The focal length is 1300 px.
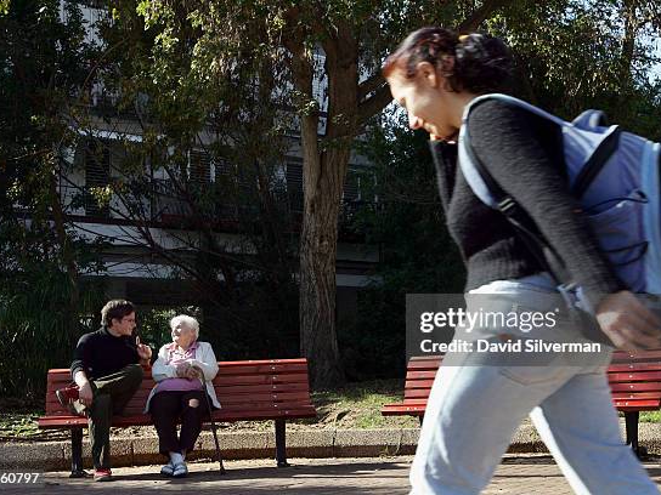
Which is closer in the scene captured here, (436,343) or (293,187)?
(436,343)

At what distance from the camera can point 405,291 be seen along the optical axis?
21.6 metres

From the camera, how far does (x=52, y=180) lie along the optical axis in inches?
708

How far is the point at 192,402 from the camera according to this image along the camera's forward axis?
1056cm

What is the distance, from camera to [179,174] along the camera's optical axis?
21470 millimetres

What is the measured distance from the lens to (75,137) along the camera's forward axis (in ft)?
59.7

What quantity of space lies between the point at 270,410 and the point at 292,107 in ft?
21.7

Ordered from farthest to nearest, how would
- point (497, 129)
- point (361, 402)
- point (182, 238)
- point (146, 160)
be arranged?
point (182, 238), point (146, 160), point (361, 402), point (497, 129)

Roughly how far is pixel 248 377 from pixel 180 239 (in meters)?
11.0

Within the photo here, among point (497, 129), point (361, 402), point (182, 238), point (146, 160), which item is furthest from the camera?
point (182, 238)

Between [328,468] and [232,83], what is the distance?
699cm

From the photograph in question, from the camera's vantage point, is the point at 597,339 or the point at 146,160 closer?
the point at 597,339

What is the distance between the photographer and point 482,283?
318 cm

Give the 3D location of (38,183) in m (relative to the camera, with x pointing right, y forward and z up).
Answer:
(-4.11, 18.34, 0.90)

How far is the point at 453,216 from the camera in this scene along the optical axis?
10.6ft

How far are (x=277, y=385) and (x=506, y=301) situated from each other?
8191 millimetres

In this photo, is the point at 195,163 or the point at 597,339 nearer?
the point at 597,339

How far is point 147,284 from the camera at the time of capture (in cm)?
2340

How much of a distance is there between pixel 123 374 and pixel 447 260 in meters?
11.3

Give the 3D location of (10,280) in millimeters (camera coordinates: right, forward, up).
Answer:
(-4388, 17873, -458)

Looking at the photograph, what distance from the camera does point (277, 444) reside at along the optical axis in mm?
11011

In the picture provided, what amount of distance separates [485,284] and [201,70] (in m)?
11.8

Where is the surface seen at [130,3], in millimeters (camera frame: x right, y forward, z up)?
(-2518, 16423, 3085)
